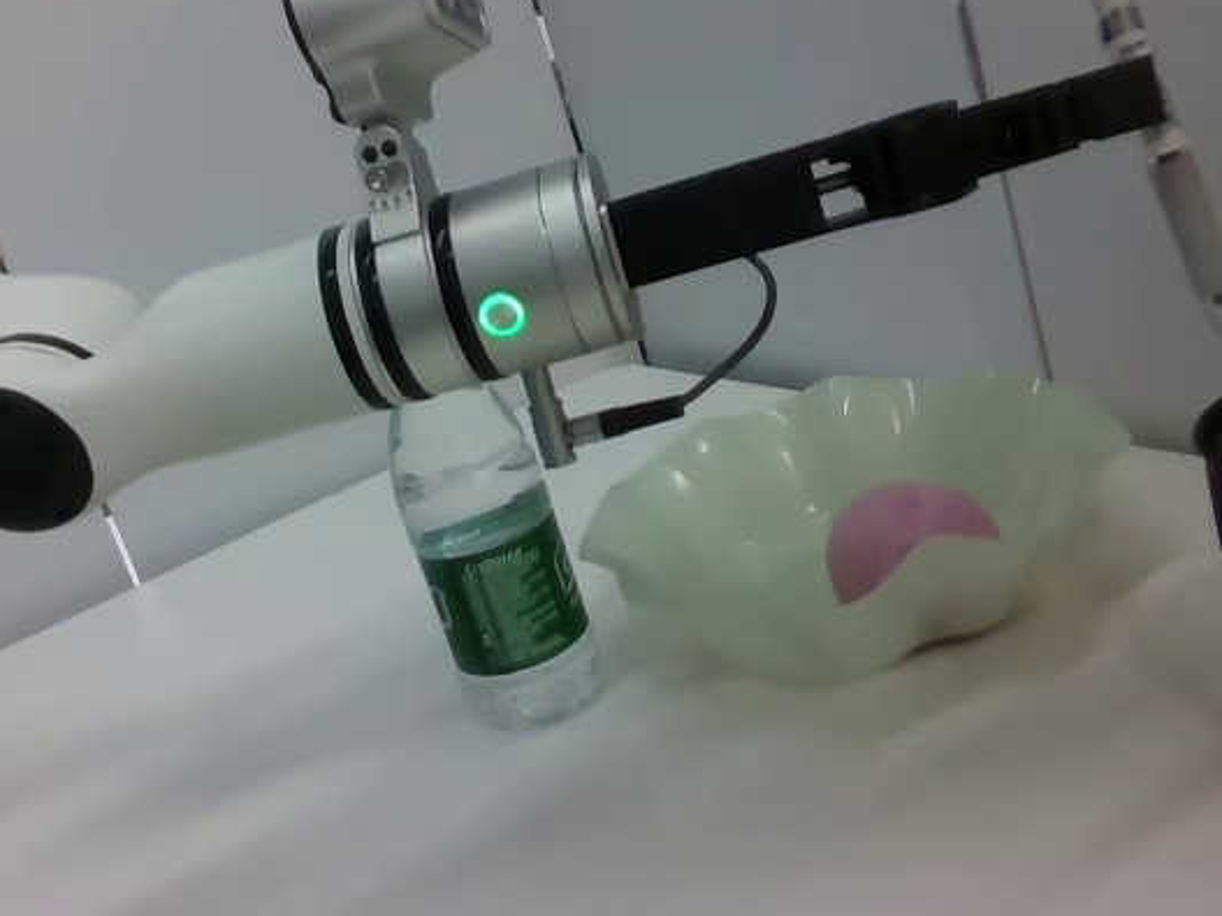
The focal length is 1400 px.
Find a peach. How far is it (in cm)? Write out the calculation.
Position in the image: (910, 541)
Opposite edges: (827, 561), (973, 496)
Apparent size = √((973 - 827)² + (561 - 496)²) = 160 px
Physical size ≈ 6.0 cm
Distance = focal length · physical size / apparent size = 1400 · 6.0 / 160 = 52.5 cm
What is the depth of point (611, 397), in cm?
97.6
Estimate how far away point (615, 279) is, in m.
0.385
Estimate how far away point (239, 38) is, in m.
0.910
